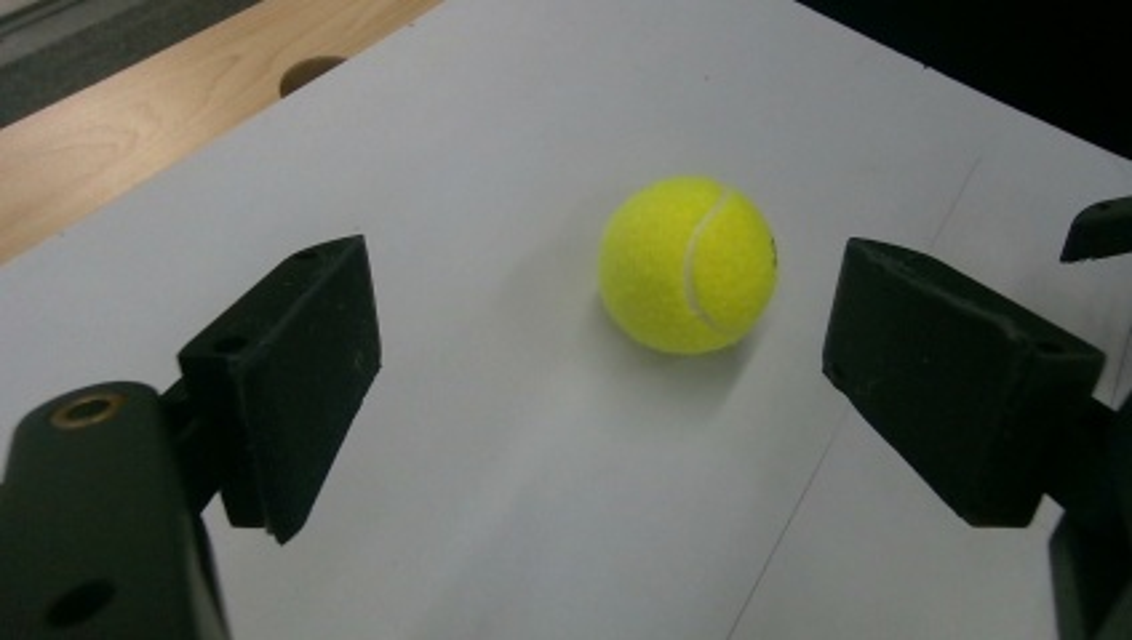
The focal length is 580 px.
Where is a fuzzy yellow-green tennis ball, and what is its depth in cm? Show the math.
Location: (690, 260)
Opposite edges: (599, 265), (775, 265)
Size in pixels = 775 - 599 = 176 px
Physical size: about 6.2 cm
Distance = focal length * physical size / size in pixels = 580 * 6.2 / 176 = 20.4 cm
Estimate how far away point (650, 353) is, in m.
0.239
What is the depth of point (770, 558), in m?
0.204
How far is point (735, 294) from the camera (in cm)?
19.4
